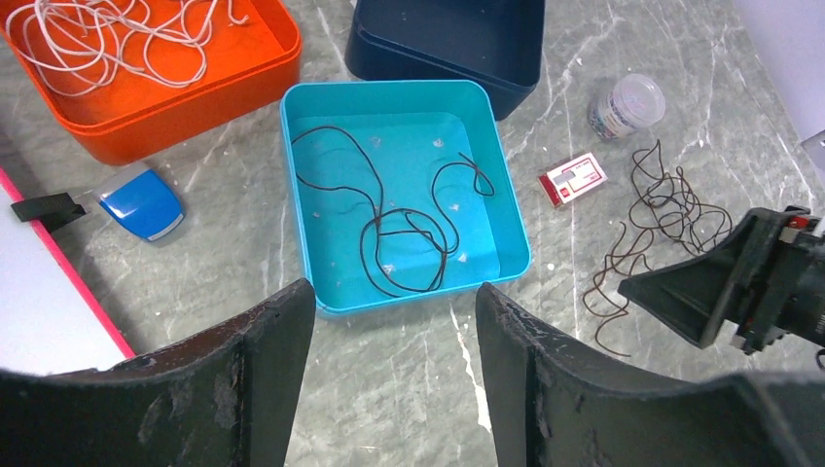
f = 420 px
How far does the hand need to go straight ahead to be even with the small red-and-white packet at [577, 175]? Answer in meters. Roughly 0.249 meters ahead of the tips.
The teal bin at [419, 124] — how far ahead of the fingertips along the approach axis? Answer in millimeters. Around 267 millimeters to go.
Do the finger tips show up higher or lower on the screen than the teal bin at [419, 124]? The finger tips are lower in the image.
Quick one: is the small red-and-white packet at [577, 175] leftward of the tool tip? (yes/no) No.
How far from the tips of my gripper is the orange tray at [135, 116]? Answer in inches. I'd put it at 10.0 inches.
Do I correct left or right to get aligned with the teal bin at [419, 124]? Confirmed: right.
